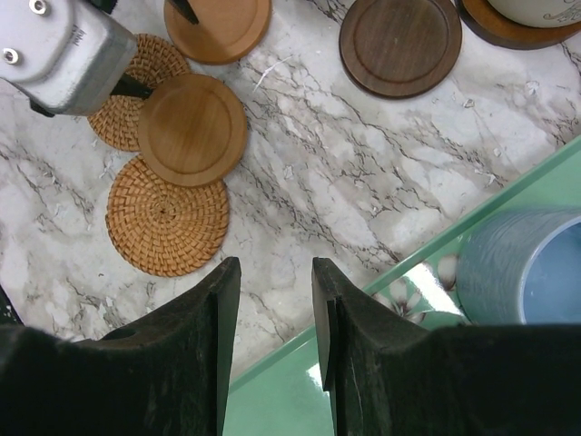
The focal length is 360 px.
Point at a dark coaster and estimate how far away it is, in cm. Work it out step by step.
Pixel: (399, 41)
Endpoints: (339, 49), (459, 49)
Size in the image = 459 - 339 = 120 px
Real size ≈ 8.8 cm
Distance from the camera = focal length × real size / size in the image = 360 × 8.8 / 120 = 26.4 cm
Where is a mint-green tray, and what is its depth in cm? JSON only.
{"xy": [544, 177], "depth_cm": 25.4}
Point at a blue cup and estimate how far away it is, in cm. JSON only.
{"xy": [522, 263], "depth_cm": 18.0}
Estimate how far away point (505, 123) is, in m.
0.26
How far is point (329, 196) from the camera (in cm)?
28.0
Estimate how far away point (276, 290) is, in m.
0.29
